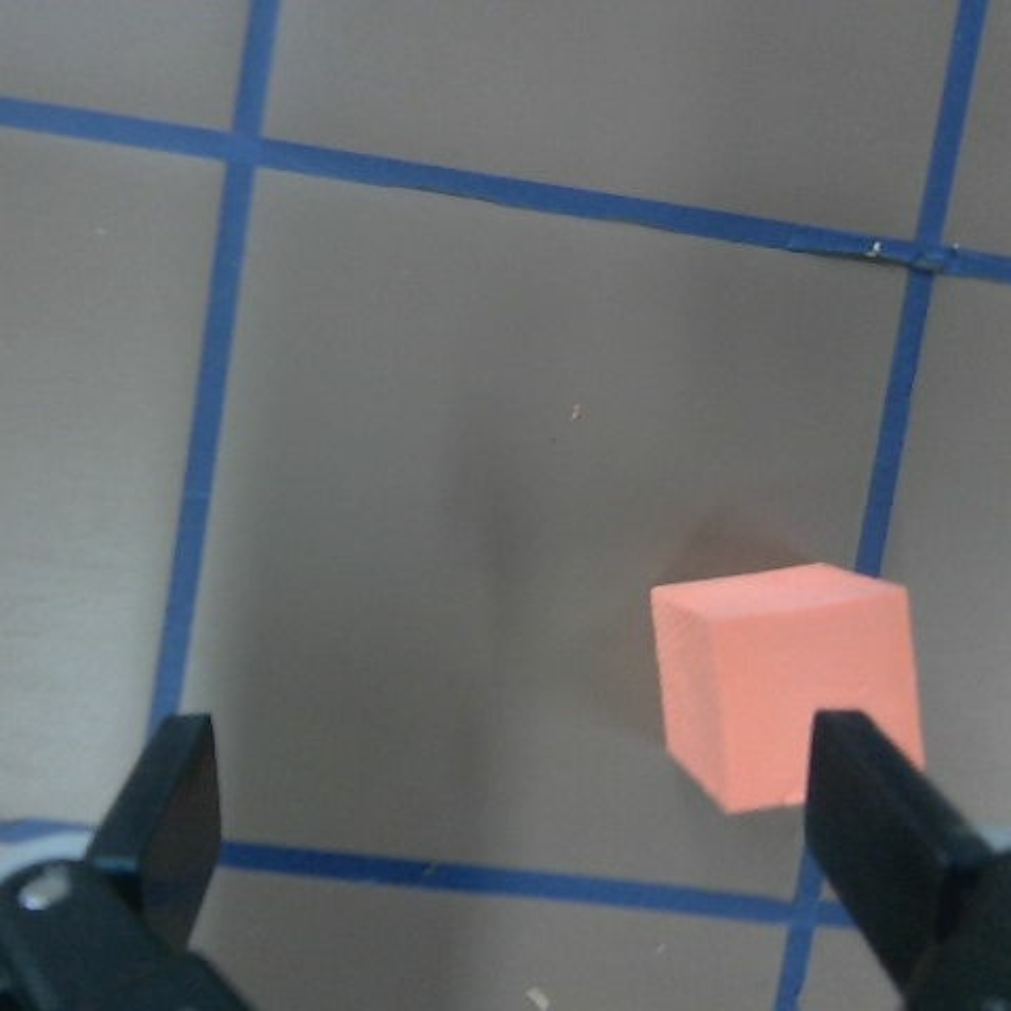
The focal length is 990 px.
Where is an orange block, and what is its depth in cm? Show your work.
Position in the image: (761, 651)
Endpoints: (664, 700), (915, 672)
Apparent size = sqrt((915 - 664)^2 + (700 - 672)^2) = 253 px
Actual size: about 8.2 cm
Depth = focal length * actual size / apparent size = 990 * 8.2 / 253 = 32.1 cm
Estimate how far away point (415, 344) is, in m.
0.343
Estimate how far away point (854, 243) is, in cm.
35.1
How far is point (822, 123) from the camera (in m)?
0.348
